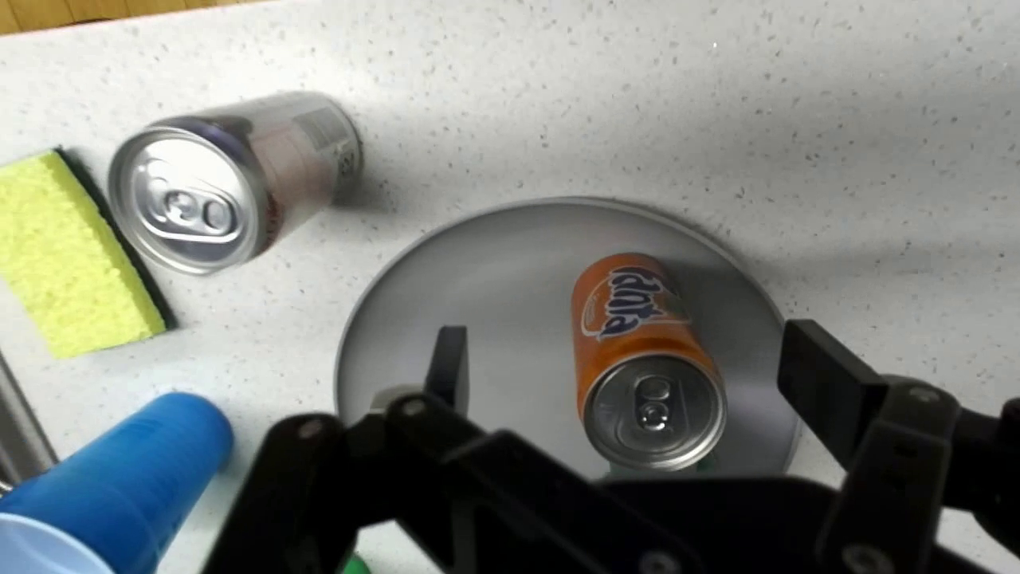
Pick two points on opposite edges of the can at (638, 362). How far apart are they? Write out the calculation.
Physical size ≈ 5.2 cm
Edges: (575, 366), (710, 358)
Size in the image = √((710 − 575)² + (366 − 358)²) = 135 px
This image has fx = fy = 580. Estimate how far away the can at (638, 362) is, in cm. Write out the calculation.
Distance from the camera = focal length × physical size / size in the image = 580 × 5.2 / 135 = 22.3 cm
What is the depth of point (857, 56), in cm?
26.2
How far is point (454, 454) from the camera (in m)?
0.095
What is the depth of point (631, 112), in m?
0.280
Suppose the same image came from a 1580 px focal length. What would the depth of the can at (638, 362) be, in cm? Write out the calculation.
Distance from the camera = focal length × physical size / size in the image = 1580 × 5.2 / 135 = 60.9 cm
